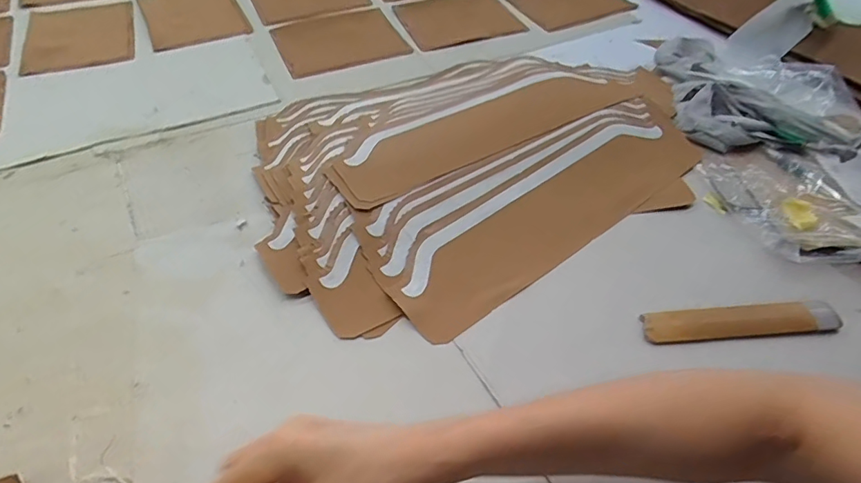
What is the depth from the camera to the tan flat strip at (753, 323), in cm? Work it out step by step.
Edge pixels: (643, 329), (838, 314)
Real size across the view ~ 17.1 cm
Apparent size = sqrt((838 - 643)**2 + (329 - 314)**2) = 196 px
Focal length ~ 510 px
Distance from the camera = focal length * real size / apparent size = 510 * 17.1 / 196 = 44.5 cm
